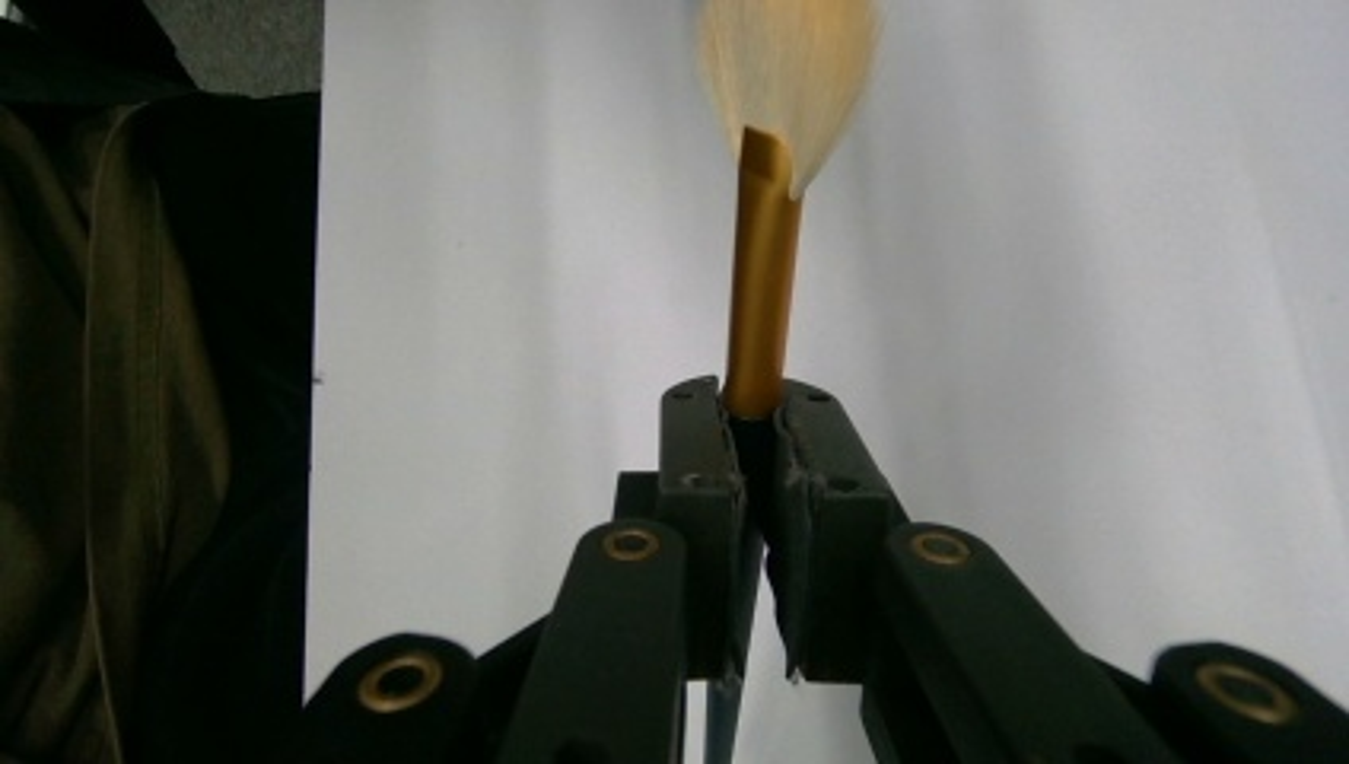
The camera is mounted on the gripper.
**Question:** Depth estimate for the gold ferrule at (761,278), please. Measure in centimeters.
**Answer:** Approx. 9.0 cm.

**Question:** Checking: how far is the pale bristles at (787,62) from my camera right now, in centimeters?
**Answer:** Approx. 8.1 cm.

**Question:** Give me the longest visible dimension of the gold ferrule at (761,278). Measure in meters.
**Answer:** Approx. 0.039 m.

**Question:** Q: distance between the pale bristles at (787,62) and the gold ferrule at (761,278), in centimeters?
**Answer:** Approx. 2.6 cm.

